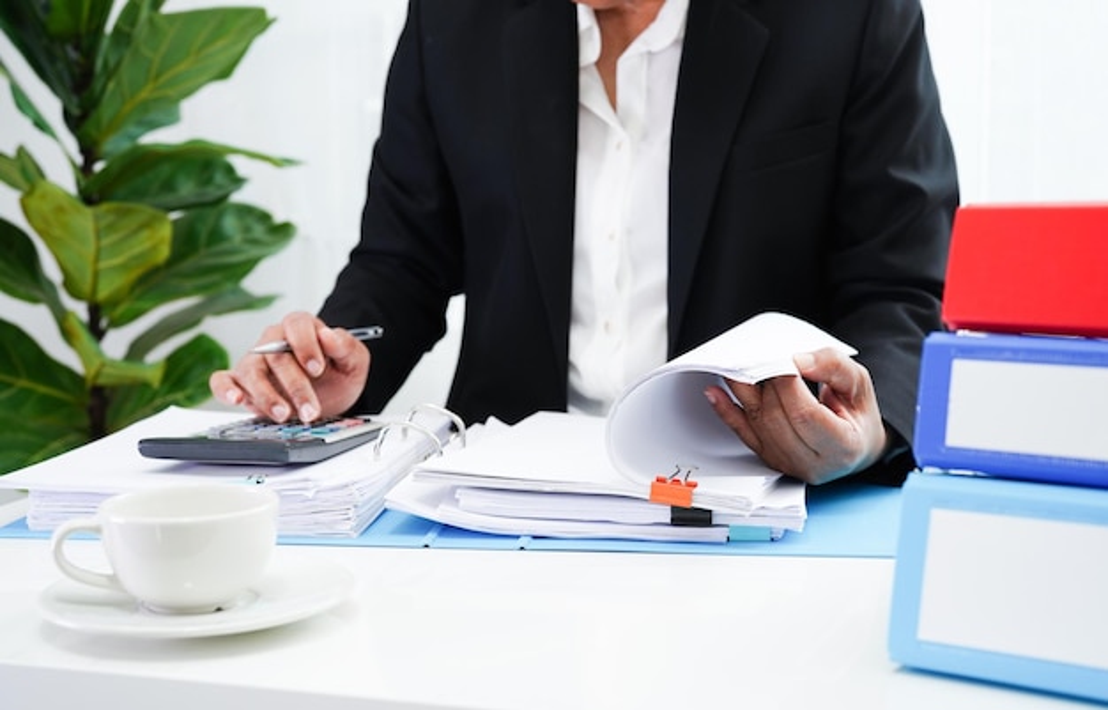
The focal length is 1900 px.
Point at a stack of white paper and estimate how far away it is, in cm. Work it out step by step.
Pixel: (630, 455)
Edge pixels: (386, 505), (854, 353)
Size in the image = sqrt((854 - 386)^2 + (505 - 353)^2) = 492 px
True size ≈ 29.2 cm
Distance = focal length * true size / size in the image = 1900 * 29.2 / 492 = 112.8 cm
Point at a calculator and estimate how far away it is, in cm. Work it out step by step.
Pixel: (266, 441)
Edge pixels: (138, 450), (379, 432)
Size in the image = sqrt((379 - 138)^2 + (450 - 432)^2) = 242 px
True size ≈ 15.1 cm
Distance = focal length * true size / size in the image = 1900 * 15.1 / 242 = 118.6 cm
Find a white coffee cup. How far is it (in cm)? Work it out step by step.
Pixel: (179, 544)
Edge pixels: (53, 556), (275, 537)
Size in the image = sqrt((275 - 53)^2 + (556 - 537)^2) = 223 px
True size ≈ 11.1 cm
Distance = focal length * true size / size in the image = 1900 * 11.1 / 223 = 94.6 cm
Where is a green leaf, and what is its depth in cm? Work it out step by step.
Pixel: (172, 176)
Edge pixels: (82, 188), (294, 162)
Size in the image = sqrt((294 - 82)^2 + (188 - 162)^2) = 214 px
True size ≈ 22.6 cm
Distance = focal length * true size / size in the image = 1900 * 22.6 / 214 = 200.7 cm
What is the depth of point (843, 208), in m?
1.51
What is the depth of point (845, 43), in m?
1.49
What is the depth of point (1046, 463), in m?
0.89
